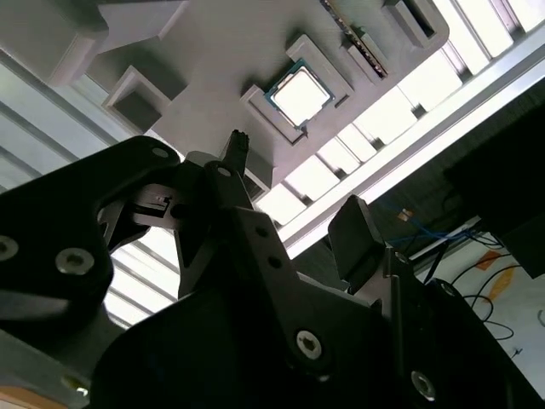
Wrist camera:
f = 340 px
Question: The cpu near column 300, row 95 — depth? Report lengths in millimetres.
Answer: 242 mm

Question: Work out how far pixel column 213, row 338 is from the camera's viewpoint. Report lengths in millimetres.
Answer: 66 mm

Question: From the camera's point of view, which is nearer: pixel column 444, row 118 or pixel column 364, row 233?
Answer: Pixel column 364, row 233

